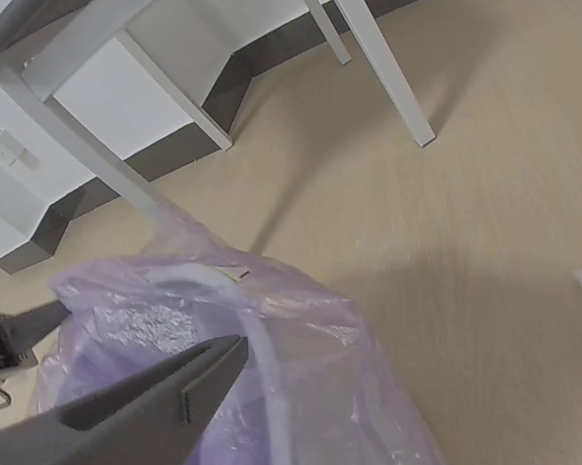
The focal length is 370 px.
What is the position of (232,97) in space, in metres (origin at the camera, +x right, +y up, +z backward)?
(-0.160, 0.333, -0.928)

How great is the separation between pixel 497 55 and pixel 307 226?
41.2 cm

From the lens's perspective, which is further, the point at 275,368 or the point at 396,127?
the point at 396,127

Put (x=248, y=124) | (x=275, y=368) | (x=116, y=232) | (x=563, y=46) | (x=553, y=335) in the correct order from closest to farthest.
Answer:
(x=275, y=368)
(x=553, y=335)
(x=563, y=46)
(x=248, y=124)
(x=116, y=232)

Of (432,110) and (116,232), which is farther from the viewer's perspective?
(116,232)

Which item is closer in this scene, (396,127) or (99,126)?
(396,127)

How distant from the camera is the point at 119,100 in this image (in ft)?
2.643

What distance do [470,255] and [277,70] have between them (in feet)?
2.545

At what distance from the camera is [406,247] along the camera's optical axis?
1.404ft

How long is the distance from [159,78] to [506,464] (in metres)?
0.801

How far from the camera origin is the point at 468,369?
31.7cm

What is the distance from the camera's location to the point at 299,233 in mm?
557

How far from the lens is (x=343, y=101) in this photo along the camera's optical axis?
0.676 m

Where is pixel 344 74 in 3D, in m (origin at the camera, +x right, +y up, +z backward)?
(0.101, 0.328, -0.730)

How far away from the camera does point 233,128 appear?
894 millimetres

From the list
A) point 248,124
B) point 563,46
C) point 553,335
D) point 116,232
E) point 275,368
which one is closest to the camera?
point 275,368

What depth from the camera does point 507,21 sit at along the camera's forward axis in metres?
0.515

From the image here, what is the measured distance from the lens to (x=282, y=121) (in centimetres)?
77.5

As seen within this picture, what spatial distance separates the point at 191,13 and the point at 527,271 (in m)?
0.938

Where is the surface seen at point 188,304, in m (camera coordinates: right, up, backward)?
(-0.057, -0.040, -0.214)

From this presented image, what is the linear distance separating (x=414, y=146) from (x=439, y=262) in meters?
0.195

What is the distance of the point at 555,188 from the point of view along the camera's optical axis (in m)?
0.332

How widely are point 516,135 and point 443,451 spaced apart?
0.370 metres
